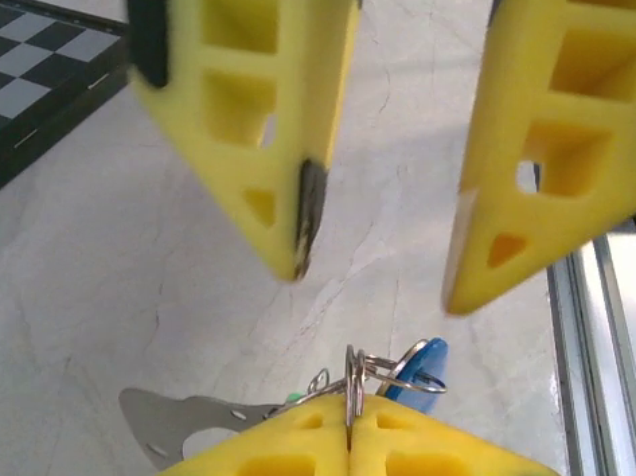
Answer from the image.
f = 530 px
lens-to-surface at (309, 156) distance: 8.1 centimeters
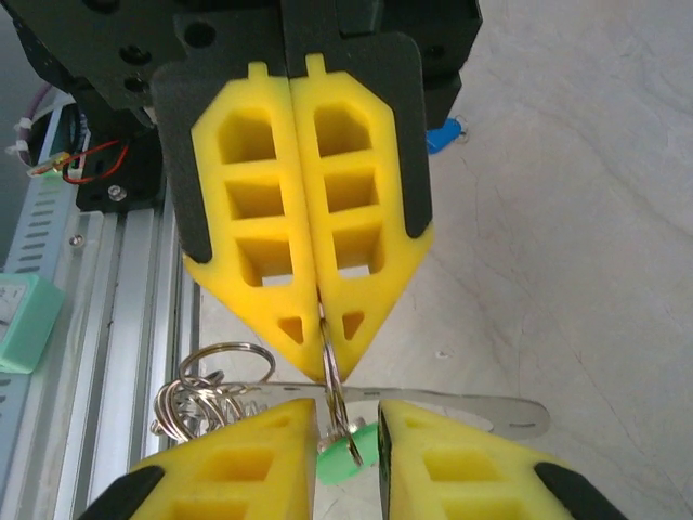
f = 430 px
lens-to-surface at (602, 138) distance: 39.0 centimeters
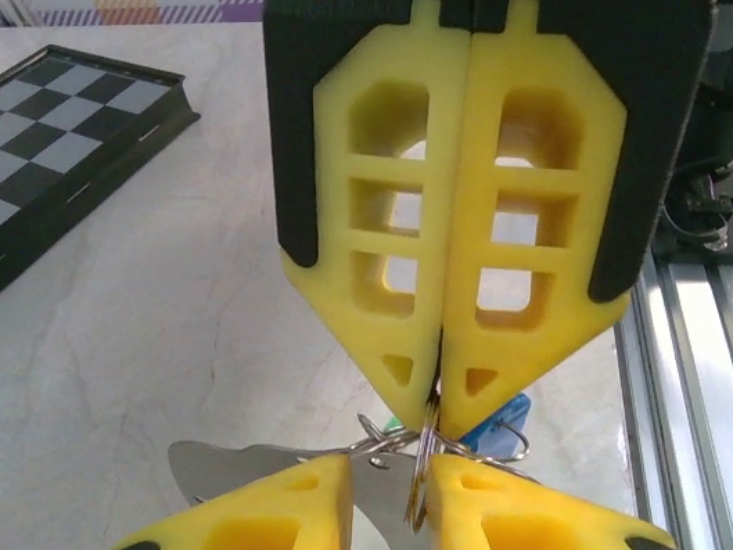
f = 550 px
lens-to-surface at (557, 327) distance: 8.0 centimeters
